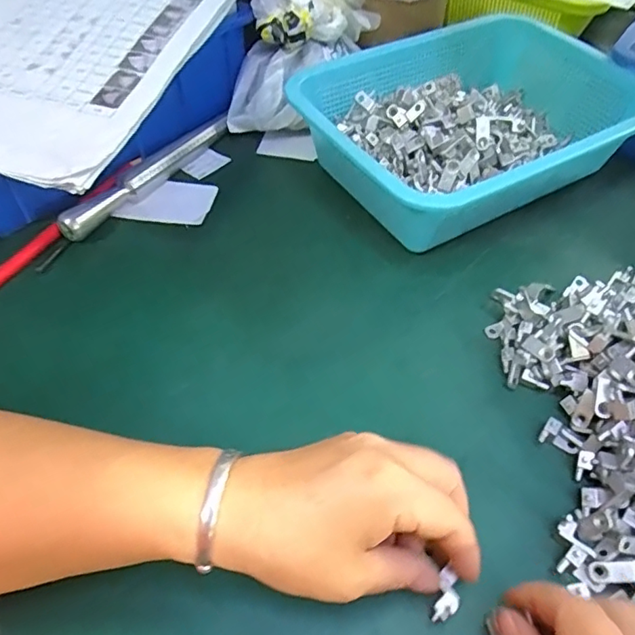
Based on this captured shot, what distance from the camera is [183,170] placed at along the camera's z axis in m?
0.465

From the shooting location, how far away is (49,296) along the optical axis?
381mm

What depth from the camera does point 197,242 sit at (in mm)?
410

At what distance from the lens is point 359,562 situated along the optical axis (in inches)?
8.40

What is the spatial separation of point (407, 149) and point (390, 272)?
86 millimetres

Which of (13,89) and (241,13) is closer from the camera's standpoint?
(13,89)

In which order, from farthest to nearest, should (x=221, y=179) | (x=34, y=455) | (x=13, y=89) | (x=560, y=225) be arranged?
(x=221, y=179) → (x=560, y=225) → (x=13, y=89) → (x=34, y=455)

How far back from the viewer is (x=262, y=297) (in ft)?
1.211

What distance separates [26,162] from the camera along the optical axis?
330 mm

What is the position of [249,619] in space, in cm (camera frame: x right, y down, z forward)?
(-3.2, 14.2, 24.1)

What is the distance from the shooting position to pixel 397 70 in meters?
0.468

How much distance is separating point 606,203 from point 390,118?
0.202 m

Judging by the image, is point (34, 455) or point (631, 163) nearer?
point (34, 455)

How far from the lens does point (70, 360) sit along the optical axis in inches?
13.62

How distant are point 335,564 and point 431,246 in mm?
255

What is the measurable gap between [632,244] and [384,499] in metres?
0.328

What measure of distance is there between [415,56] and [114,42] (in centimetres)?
24.2

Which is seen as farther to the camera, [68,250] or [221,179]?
[221,179]

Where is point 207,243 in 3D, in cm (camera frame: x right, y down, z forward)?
(-8.4, -5.6, 40.9)

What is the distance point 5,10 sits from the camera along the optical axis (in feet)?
1.411

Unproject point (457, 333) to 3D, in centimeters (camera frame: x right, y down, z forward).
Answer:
(9.6, 1.1, 35.9)

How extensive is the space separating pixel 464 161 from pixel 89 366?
286 millimetres

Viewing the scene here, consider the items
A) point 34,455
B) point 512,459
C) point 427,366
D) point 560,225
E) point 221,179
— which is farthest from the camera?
point 221,179
